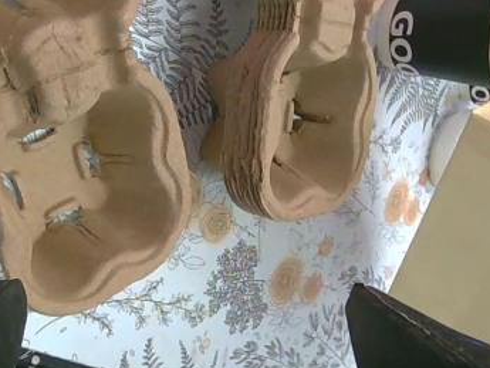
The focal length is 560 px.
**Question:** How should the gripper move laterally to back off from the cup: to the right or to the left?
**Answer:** left

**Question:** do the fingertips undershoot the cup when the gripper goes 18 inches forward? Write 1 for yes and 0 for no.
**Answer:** 0

